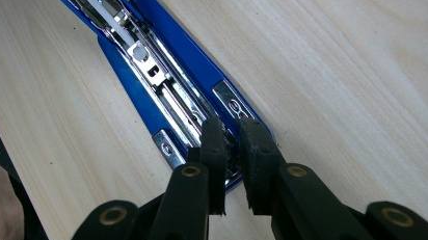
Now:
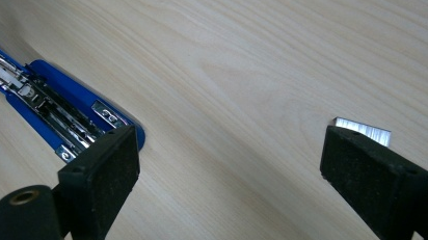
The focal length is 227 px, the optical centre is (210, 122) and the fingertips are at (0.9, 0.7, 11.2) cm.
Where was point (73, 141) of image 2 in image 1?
[180, 125]
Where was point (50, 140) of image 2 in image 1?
[147, 119]
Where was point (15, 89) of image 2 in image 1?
[121, 43]
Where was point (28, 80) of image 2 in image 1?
[138, 30]
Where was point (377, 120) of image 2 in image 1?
out of view
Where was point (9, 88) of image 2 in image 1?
[113, 37]
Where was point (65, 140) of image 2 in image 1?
[170, 124]
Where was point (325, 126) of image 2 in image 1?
out of view
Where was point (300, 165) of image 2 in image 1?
out of view
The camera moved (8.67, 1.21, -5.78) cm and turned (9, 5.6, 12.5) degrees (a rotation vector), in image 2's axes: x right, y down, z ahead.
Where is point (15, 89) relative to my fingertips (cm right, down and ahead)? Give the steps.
In image 1: (121, 43)
Lens distortion: small
Without the rotation = (121, 43) rotated by (-9, -5.6, -12.5) degrees = (87, 102)
Disparity in x = 87 - 15 = 72 px
Pixels from centre = 87 - 210 = -123 px
Depth = (focal length * move right - pixels from centre * move ahead) / disparity = (227 * 8.67 - (-123) * (-5.78)) / 72 = (1968.09 - 710.94) / 72 = 1257.15 / 72 = 17.5 cm
Right of the camera ≈ -15.3 cm
Down from the camera ≈ -2.5 cm
Offset = (right, down, depth) - fingertips = (-15.3, -2.5, 17.5) - (0.9, 0.7, 11.2) = (-16.2, -3.2, 6.3) cm
Between the fingers? no
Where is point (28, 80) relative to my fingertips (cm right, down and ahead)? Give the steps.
In image 1: (138, 30)
Lens distortion: small
Without the rotation = (138, 30) rotated by (-9, -5.6, -12.5) degrees = (102, 86)
Disparity in x = 102 - 28 = 74 px
Pixels from centre = 102 - 210 = -108 px
Depth = (focal length * move right - pixels from centre * move ahead) / disparity = (227 * 8.67 - (-108) * (-5.78)) / 74 = (1968.09 - 624.24) / 74 = 1343.85 / 74 = 18.2 cm
Right of the camera ≈ -14.8 cm
Down from the camera ≈ -3.4 cm
Offset = (right, down, depth) - fingertips = (-14.8, -3.4, 18.2) - (0.9, 0.7, 11.2) = (-15.7, -4.1, 7.0) cm
Between the fingers? no
